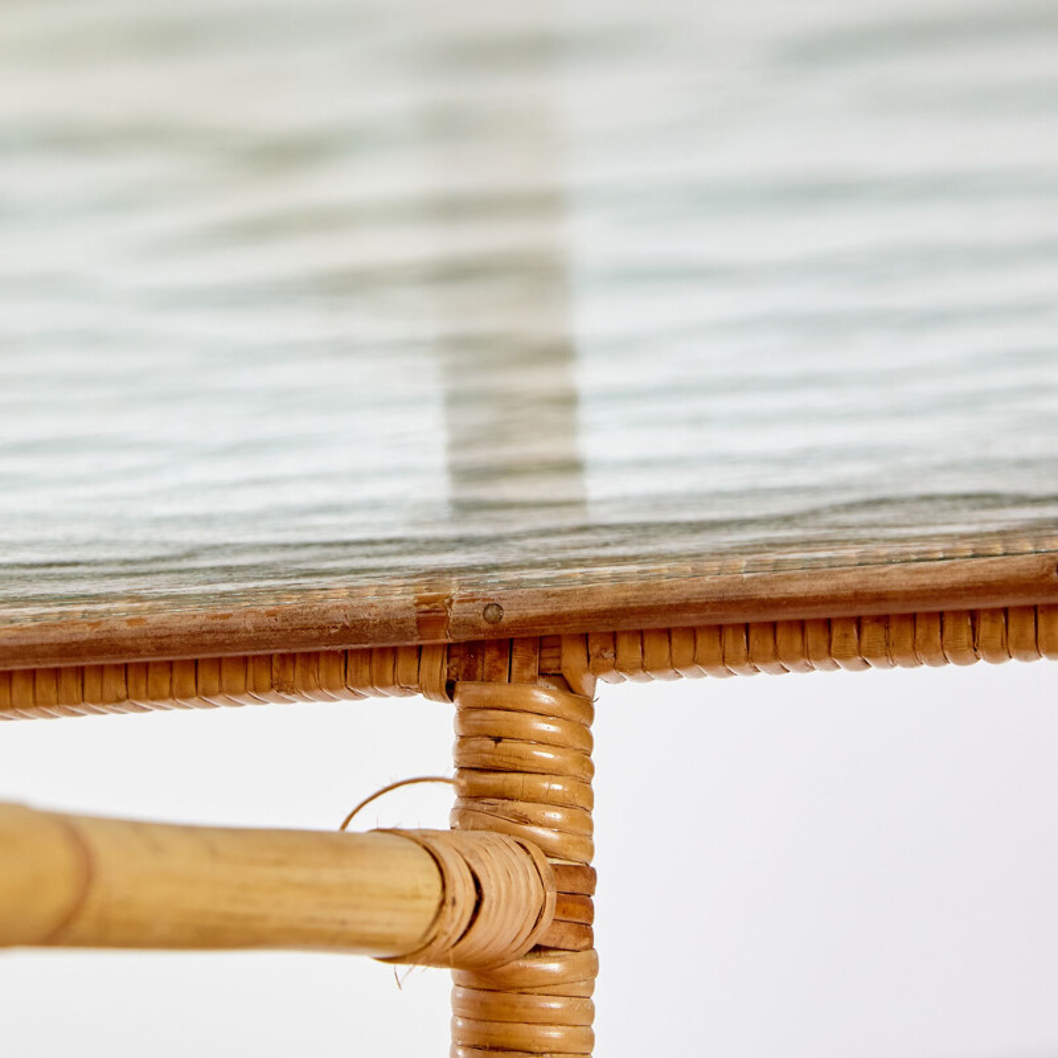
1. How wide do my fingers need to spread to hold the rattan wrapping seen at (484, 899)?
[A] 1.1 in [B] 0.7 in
A
